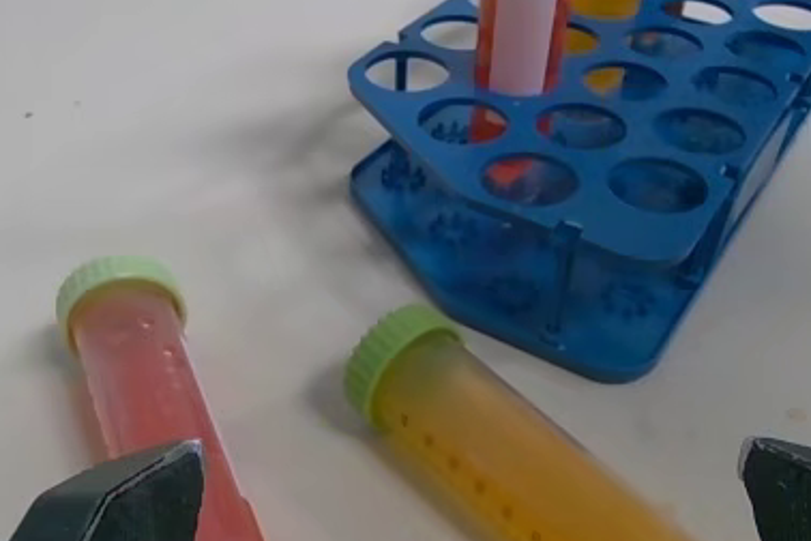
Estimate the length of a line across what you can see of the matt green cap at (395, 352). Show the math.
Real size ≈ 3.1 cm
Edges: (348, 398), (438, 312)
Size in the image = sqrt((438 - 348)^2 + (398 - 312)^2) = 124 px
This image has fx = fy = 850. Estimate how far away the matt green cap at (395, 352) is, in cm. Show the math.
Depth = focal length * real size / size in the image = 850 * 3.1 / 124 = 21.2 cm
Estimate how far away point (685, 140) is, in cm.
25.7
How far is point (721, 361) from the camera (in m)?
0.246
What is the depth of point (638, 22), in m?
0.303
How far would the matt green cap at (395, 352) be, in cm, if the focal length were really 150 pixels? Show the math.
Depth = focal length * real size / size in the image = 150 * 3.1 / 124 = 3.8 cm
